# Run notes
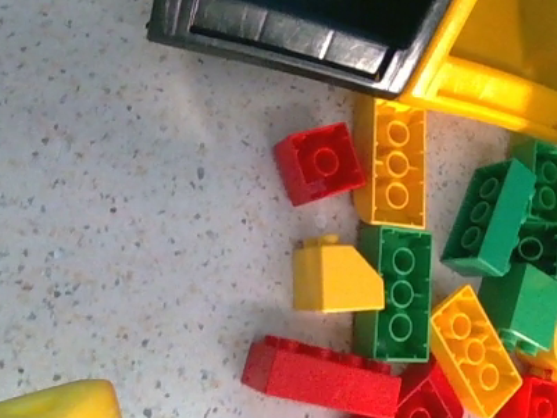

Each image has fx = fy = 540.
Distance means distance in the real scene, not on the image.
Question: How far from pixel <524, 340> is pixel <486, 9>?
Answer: 204 millimetres.

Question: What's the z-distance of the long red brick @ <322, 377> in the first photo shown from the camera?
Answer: 226 millimetres.

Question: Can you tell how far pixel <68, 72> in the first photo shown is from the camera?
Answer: 237 millimetres.

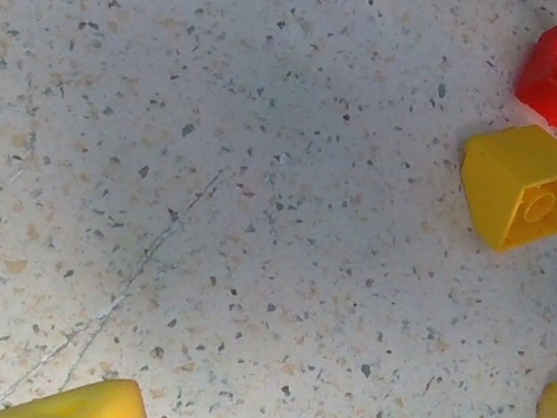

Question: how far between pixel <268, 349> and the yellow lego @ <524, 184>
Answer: 97 millimetres.

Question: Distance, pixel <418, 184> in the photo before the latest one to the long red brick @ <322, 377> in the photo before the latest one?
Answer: 108 millimetres.

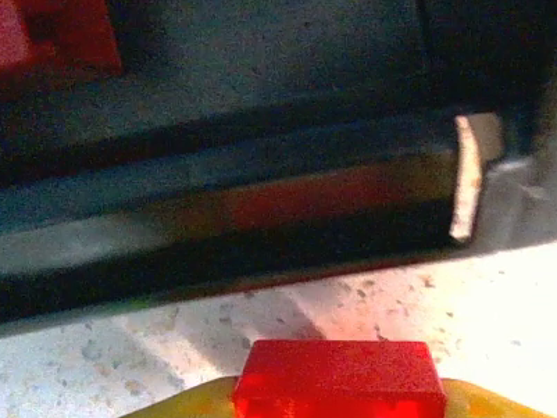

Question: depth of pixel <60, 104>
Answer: 103 millimetres.

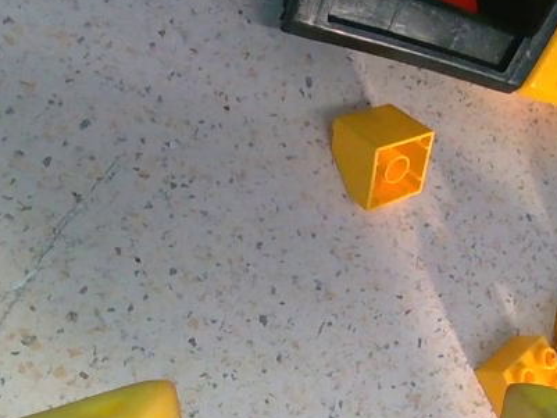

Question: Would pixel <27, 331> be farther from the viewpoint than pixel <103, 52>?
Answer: No.

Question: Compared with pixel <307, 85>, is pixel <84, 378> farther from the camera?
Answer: No.

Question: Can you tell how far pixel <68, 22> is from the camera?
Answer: 207 millimetres.

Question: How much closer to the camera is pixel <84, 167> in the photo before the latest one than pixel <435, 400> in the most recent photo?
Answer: 124 millimetres.

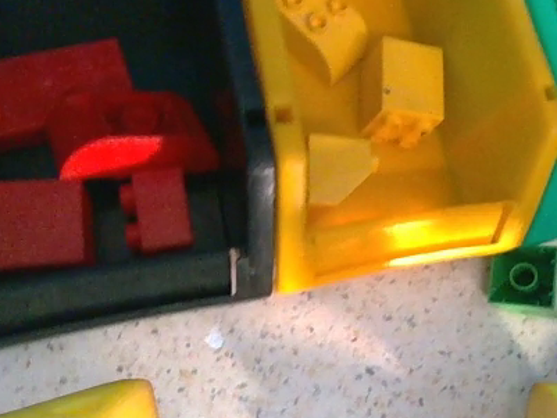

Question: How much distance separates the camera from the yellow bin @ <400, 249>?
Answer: 227 millimetres.

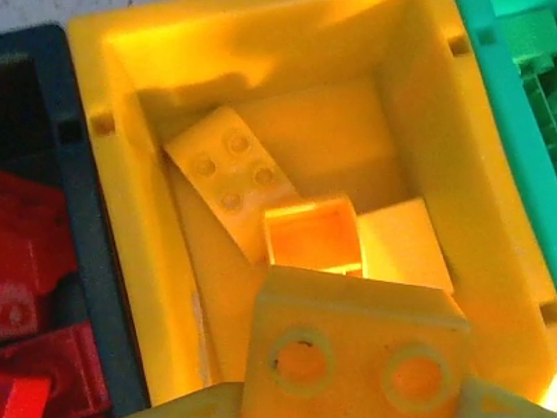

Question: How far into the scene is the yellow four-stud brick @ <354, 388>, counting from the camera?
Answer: 80 millimetres.

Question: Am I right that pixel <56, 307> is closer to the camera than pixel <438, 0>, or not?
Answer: No.

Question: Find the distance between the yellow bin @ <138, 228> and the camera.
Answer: 156 millimetres.

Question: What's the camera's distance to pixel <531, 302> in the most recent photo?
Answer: 156 millimetres.

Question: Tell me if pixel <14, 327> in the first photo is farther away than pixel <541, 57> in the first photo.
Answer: No.

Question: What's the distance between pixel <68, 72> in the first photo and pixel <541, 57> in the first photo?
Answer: 267 millimetres.

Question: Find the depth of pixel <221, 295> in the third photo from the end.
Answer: 205 millimetres.

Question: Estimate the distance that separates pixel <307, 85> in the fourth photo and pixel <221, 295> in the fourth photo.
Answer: 99 millimetres.

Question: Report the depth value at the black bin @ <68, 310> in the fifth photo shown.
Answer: 199 millimetres.

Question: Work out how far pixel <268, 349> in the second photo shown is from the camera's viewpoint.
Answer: 170 millimetres.

